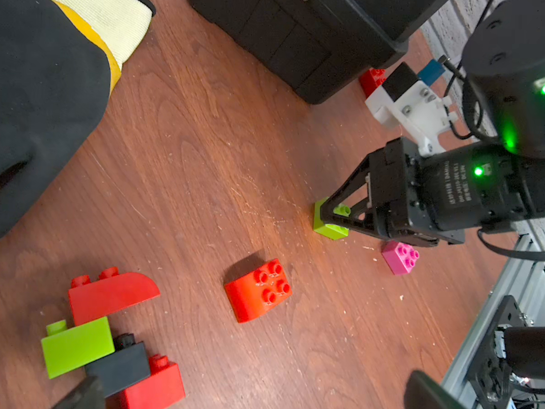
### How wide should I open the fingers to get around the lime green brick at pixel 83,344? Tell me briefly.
That'd be about 1.9 centimetres.

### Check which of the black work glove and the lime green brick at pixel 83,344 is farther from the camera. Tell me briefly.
The black work glove is the more distant one.

